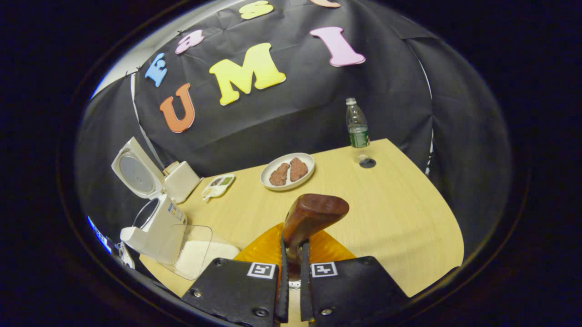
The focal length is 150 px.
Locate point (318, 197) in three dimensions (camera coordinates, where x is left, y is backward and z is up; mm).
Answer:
(-15, -80, -20)

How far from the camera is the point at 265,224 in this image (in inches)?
13.32

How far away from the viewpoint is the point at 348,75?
0.47 m

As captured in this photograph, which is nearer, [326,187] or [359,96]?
[326,187]

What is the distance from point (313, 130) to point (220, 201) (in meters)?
0.51

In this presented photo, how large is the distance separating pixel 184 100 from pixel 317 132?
0.78 metres

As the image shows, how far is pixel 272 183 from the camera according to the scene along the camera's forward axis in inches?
18.79

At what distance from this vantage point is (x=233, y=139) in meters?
0.70

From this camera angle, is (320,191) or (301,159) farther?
(301,159)

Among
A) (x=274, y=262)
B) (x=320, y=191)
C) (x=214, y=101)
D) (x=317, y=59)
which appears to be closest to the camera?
(x=274, y=262)

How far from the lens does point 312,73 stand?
496 mm

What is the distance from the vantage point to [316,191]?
0.39 m

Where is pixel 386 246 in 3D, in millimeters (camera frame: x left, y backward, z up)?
(-167, -179, -162)

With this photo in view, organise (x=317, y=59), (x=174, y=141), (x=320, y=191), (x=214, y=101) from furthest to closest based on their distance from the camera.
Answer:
(x=174, y=141)
(x=214, y=101)
(x=317, y=59)
(x=320, y=191)

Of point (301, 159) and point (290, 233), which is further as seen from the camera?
point (301, 159)

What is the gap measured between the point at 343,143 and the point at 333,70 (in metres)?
0.38

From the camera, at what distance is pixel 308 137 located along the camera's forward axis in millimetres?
649

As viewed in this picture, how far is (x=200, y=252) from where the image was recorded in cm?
28.1

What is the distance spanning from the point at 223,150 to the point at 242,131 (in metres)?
0.17

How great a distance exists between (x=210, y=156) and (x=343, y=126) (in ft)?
2.42

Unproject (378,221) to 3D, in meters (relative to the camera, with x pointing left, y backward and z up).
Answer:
(-0.173, -0.234, -0.125)

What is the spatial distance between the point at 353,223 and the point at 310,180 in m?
0.21

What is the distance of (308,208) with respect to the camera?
74 millimetres
